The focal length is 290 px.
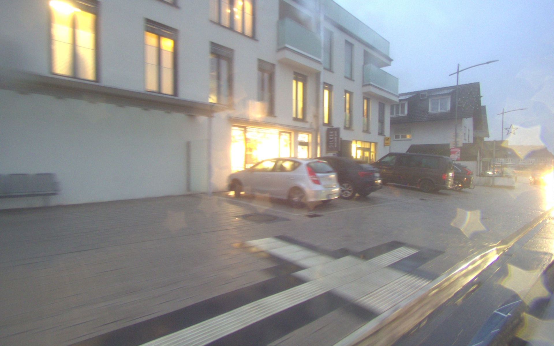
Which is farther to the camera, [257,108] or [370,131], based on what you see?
[370,131]

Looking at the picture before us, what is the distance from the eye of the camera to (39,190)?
7.60 meters

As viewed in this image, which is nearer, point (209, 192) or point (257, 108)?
point (209, 192)

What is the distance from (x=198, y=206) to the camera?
7.97 m

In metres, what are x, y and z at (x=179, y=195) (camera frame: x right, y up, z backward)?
(-3.31, -0.89, -10.07)

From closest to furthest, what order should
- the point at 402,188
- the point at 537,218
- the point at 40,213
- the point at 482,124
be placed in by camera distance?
the point at 40,213 → the point at 537,218 → the point at 402,188 → the point at 482,124

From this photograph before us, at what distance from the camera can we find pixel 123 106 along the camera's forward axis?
29.6 ft

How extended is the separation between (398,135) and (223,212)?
3068 cm

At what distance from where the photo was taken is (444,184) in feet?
47.5

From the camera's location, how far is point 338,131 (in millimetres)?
16430

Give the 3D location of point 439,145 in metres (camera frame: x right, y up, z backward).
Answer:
(17.24, 2.41, -29.68)

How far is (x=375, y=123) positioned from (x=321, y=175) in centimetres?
1492

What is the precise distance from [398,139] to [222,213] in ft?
101

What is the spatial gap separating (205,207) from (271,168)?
2553 mm

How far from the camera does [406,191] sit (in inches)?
553

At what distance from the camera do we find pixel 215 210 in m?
7.45

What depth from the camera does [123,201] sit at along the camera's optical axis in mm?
8894

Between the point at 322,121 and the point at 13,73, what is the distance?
44.4ft

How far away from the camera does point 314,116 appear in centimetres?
1607

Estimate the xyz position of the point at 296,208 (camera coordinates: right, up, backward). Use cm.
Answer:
(66, -109, -823)

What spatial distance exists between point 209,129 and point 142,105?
7.39ft

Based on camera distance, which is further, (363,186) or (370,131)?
(370,131)

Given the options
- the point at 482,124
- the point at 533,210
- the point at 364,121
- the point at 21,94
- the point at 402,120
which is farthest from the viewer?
the point at 482,124
